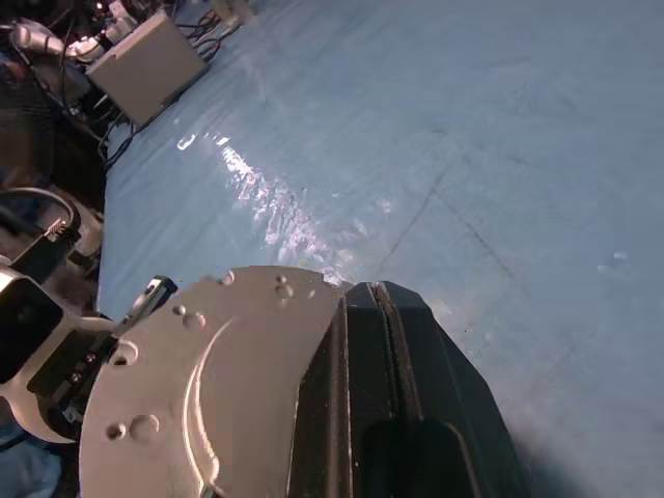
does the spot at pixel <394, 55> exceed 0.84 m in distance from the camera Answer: no
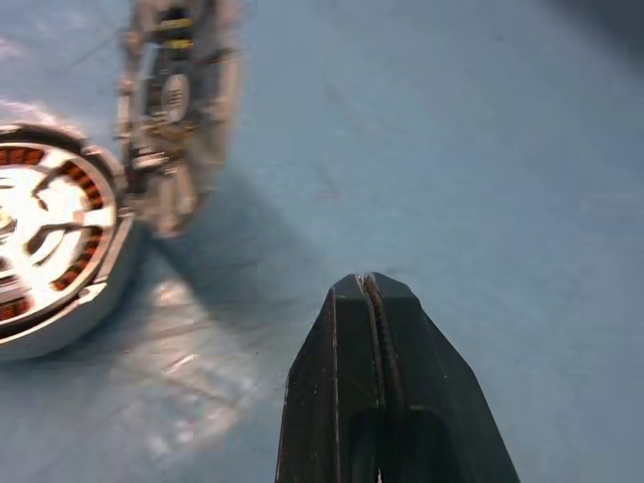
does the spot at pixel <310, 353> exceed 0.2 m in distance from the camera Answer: no
